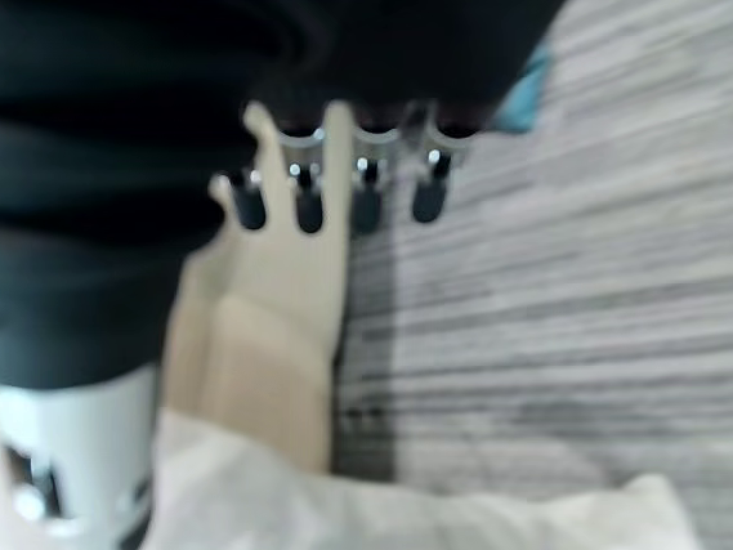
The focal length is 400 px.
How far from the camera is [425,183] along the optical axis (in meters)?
0.14

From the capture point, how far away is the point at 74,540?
10.0cm

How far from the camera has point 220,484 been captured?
0.675ft

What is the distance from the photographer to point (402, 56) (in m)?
0.08

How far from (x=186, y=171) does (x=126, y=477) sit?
3.09 inches

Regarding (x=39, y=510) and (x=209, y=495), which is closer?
(x=39, y=510)

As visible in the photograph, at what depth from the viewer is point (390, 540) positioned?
22.6 cm

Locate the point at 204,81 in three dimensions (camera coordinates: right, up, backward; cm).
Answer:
(-2.3, 2.7, -5.6)

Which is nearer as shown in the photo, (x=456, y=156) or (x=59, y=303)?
(x=59, y=303)

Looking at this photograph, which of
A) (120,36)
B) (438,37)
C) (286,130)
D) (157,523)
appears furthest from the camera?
(157,523)

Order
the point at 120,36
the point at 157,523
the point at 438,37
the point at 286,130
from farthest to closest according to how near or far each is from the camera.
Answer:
the point at 157,523, the point at 286,130, the point at 438,37, the point at 120,36

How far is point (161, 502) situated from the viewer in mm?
187

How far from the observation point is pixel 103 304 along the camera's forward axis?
0.07 metres

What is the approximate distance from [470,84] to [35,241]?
0.08 m

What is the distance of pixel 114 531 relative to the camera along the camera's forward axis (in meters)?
0.11

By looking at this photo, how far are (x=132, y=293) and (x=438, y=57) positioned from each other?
0.233 feet

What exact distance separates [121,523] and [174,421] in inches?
4.93

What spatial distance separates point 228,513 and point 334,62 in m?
0.21

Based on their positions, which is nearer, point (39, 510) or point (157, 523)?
point (39, 510)

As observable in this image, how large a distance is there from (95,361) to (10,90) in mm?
45

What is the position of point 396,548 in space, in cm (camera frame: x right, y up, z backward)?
(1.6, -15.0, -22.2)

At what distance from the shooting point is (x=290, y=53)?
2.53 inches

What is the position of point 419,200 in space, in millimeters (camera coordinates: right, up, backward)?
(19, 27, -151)
